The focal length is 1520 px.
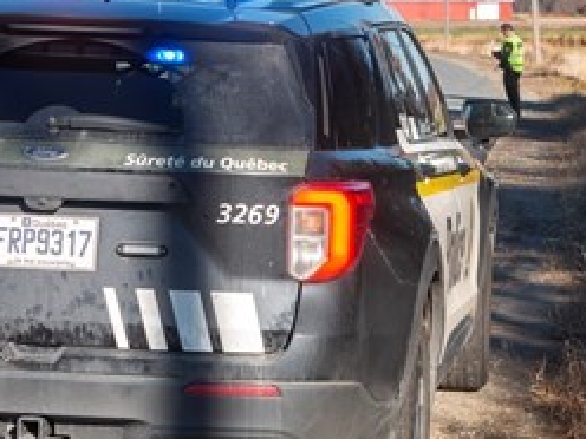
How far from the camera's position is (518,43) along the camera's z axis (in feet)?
98.6

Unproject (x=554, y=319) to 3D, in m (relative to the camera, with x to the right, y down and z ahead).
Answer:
(1.67, 0.64, 9.69)

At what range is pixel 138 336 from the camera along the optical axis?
14.9 feet

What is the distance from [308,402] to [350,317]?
0.94 ft

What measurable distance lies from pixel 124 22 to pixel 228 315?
97 centimetres

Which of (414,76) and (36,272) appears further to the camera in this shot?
(414,76)

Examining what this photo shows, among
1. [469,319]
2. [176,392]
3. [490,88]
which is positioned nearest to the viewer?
[176,392]

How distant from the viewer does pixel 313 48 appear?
4842 mm

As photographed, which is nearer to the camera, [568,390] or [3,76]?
[3,76]

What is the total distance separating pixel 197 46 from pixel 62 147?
52cm

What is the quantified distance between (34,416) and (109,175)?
75 cm

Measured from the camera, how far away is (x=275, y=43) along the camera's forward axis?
471 cm

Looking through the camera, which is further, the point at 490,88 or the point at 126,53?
the point at 490,88

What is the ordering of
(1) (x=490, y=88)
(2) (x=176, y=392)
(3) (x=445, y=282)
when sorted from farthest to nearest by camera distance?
(1) (x=490, y=88) > (3) (x=445, y=282) > (2) (x=176, y=392)

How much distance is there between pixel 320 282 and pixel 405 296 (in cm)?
53

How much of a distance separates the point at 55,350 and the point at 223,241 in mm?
595

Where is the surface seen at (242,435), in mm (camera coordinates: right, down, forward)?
(-149, 639, 4533)

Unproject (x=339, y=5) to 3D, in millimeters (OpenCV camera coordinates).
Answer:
(169, -784, 5567)

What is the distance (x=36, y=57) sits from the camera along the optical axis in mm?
4803

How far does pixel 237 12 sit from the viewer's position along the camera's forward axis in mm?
4863

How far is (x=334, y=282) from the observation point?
4557 millimetres

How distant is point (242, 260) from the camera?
4.51 meters

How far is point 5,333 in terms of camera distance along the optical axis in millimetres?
4609
